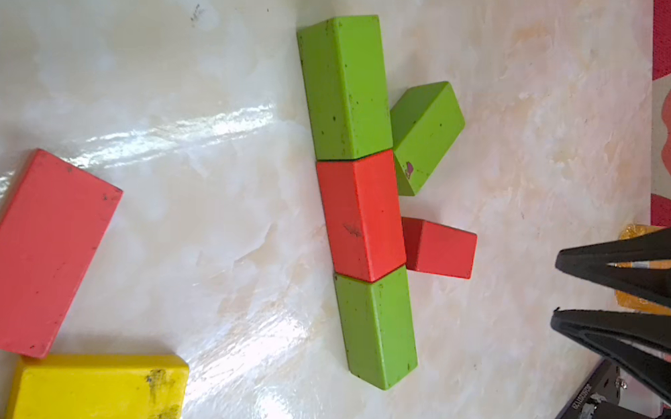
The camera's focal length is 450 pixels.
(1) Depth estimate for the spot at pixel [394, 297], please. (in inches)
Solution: 9.6 inches.
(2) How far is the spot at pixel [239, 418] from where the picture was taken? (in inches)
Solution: The spot at pixel [239, 418] sits about 8.5 inches away.
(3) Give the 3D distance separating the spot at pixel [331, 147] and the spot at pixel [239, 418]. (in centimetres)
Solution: ~13.4 centimetres
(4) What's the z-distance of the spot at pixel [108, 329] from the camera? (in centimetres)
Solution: 17.5 centimetres.
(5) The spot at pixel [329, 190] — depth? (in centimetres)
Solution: It's about 23.6 centimetres away.
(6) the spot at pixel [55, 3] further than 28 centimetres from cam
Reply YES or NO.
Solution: NO.
